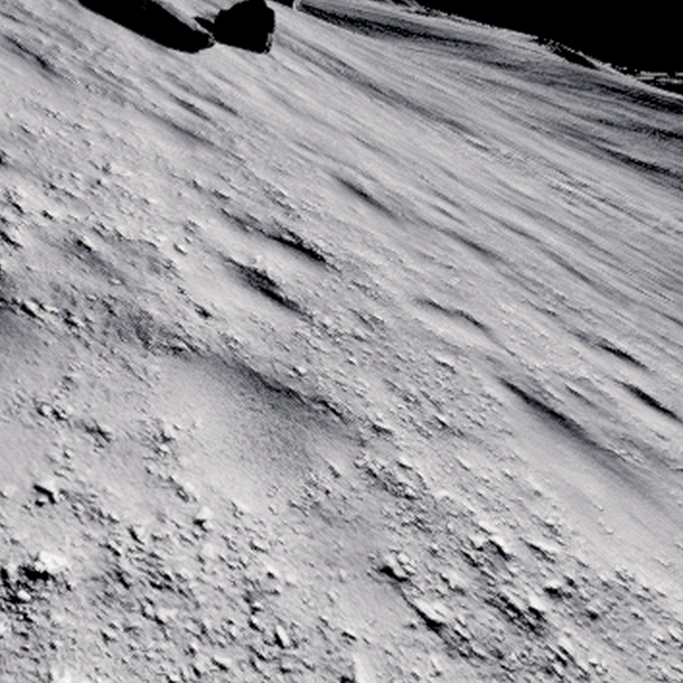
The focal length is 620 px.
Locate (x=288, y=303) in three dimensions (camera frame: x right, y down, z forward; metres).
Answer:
(-0.37, -0.27, 4.14)

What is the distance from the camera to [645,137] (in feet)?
140

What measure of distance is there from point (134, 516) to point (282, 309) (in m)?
2.04

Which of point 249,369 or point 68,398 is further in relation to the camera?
point 249,369

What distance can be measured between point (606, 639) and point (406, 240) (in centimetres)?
477

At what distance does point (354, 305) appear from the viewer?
471 centimetres

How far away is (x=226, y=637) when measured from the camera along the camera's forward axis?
204cm

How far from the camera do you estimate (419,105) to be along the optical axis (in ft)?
78.3

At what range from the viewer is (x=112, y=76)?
6.59m

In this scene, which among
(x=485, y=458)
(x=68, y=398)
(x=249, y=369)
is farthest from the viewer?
(x=485, y=458)

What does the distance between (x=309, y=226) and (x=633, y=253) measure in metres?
11.7

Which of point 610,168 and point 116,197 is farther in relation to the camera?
point 610,168

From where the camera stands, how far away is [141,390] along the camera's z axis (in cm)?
269

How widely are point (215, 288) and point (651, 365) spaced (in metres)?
5.69

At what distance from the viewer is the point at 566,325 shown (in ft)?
23.9

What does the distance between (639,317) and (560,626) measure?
24.8 ft

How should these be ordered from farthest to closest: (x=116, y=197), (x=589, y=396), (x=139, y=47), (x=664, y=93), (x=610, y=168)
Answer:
(x=664, y=93) > (x=610, y=168) > (x=139, y=47) > (x=589, y=396) > (x=116, y=197)

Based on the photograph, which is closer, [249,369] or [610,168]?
[249,369]

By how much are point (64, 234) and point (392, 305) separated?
2.69m

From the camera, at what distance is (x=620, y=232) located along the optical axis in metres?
17.2

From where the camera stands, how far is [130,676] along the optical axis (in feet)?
5.85

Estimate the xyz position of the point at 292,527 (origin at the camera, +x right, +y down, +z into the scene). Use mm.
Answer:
(-209, 714, 2551)

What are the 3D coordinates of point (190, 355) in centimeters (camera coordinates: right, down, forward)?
(-77, 6, 309)
